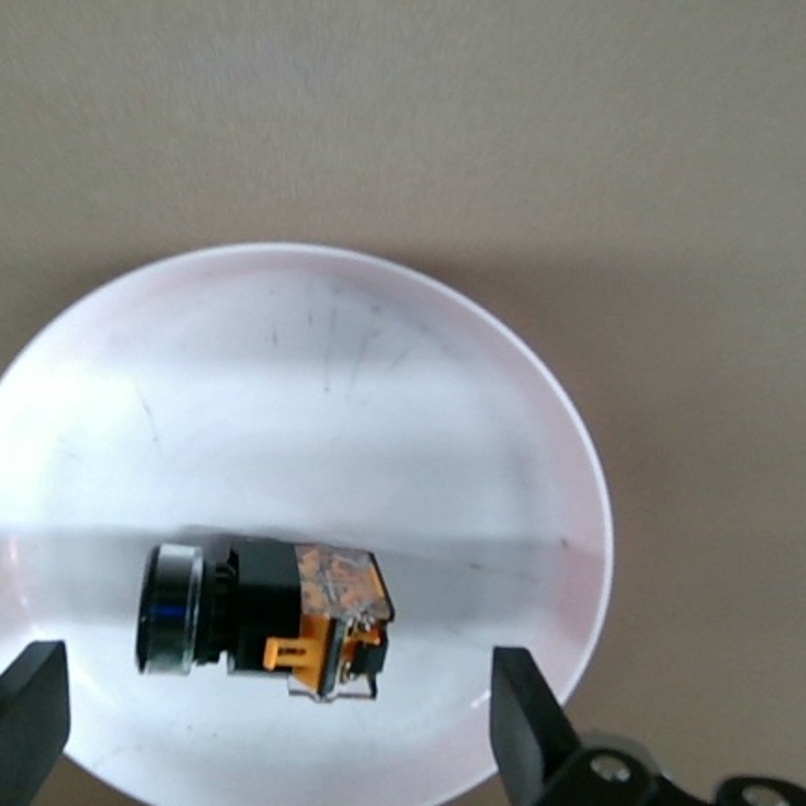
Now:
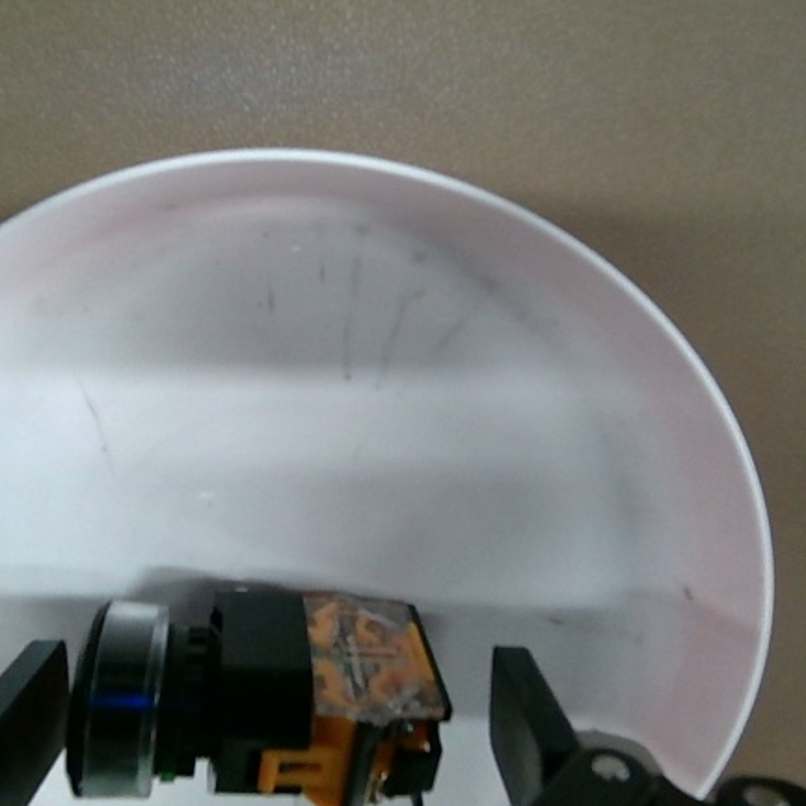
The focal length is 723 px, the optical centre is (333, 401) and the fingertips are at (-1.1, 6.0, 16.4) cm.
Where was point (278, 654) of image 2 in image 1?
[278, 578]
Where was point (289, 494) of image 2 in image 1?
[285, 471]
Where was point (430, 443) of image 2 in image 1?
[384, 436]
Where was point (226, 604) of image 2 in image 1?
[240, 549]
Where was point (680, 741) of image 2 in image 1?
[560, 646]
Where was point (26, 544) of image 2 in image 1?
[97, 505]
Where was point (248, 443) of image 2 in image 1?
[256, 435]
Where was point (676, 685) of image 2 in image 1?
[557, 608]
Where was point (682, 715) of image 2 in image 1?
[561, 628]
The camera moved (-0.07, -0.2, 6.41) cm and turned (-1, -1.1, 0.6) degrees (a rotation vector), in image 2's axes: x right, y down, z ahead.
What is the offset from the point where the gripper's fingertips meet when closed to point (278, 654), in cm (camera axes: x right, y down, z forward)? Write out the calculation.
Match in image 1: (278, 578)
Lens distortion: small
Without the rotation = (278, 578) rotated by (1, 1.1, -0.6) degrees = (294, 565)
Parallax in y = 565 − 654 = -89 px
Pixels from centre = 565 − 401 = 164 px
Depth = (focal length × move down − pixels from centre × move ahead) ÷ parallax = (723 × (-0.2) − 164 × 6.41) ÷ (-89) = (-144.6 − 1051.24) ÷ (-89) = -1195.84 ÷ (-89) = 13.4 cm
Right of the camera = (x − centre x) × depth ÷ focal length = (278 − 333) × 13.4 ÷ 723 = -1.0 cm
Down from the camera = (y − centre y) × depth ÷ focal length = (654 − 401) × 13.4 ÷ 723 = 4.7 cm
Offset = (right, down, depth) − fingertips = (-1.0, 4.7, 13.4) − (-1.1, 6.0, 16.4) = (0.1, -1.3, -3.0) cm
Would the fingertips close on that exact spot? maybe
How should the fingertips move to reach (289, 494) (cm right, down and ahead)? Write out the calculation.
Match in image 1: (285, 471)
Lens distortion: small
Without the rotation = (285, 471) rotated by (1, 1.1, -0.6) degrees = (300, 459)
Parallax in y = 459 − 494 = -35 px
Pixels from centre = 459 − 401 = 58 px
Depth = (focal length × move down − pixels from centre × move ahead) ÷ parallax = (723 × (-0.2) − 58 × 6.41) ÷ (-35) = (-144.6 − 371.78) ÷ (-35) = -516.38 ÷ (-35) = 14.8 cm
Right of the camera = (x − centre x) × depth ÷ focal length = (289 − 333) × 14.8 ÷ 723 = -0.9 cm
Down from the camera = (y − centre y) × depth ÷ focal length = (494 − 401) × 14.8 ÷ 723 = 1.9 cm
Offset = (right, down, depth) − fingertips = (-0.9, 1.9, 14.8) − (-1.1, 6.0, 16.4) = (0.2, -4.1, -1.6) cm
Would the fingertips close on that exact spot? no
